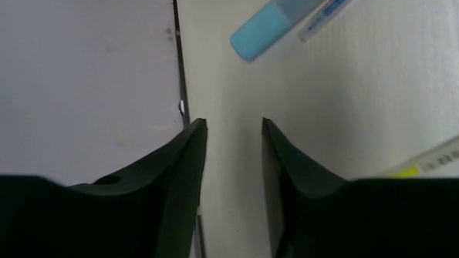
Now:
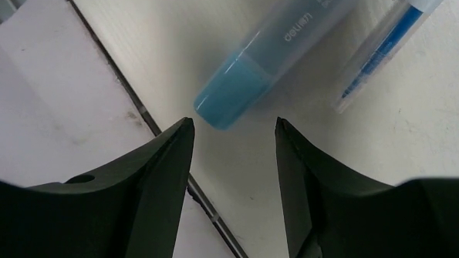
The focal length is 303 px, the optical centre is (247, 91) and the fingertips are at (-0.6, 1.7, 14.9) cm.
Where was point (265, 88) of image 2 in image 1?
[285, 30]
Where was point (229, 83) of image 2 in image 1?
[259, 24]
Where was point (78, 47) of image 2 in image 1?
out of view
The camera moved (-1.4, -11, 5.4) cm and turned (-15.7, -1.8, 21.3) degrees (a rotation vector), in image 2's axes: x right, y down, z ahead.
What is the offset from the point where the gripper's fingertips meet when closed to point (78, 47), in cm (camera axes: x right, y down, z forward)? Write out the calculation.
Match in image 1: out of view, so can't triangulate
Depth: about 18.3 cm
Right of the camera = (x - centre x) * depth / focal length = (78 - 247) * 18.3 / 303 = -10.2 cm
Down from the camera = (y - centre y) * depth / focal length = (47 - 91) * 18.3 / 303 = -2.7 cm
Offset = (right, down, depth) - fingertips = (-10.2, -2.7, 18.3) - (-0.6, 1.7, 14.9) = (-9.6, -4.4, 3.4) cm
Would closing now pinch that exact spot? no
